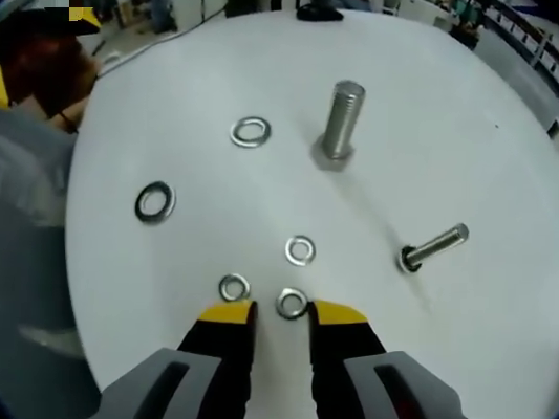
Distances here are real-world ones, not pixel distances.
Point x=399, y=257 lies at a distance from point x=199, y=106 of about 0.222 m.
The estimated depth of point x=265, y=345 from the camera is 0.113 m.
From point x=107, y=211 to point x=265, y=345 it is 0.162 m.
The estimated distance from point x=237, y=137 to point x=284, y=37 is 0.244 m.
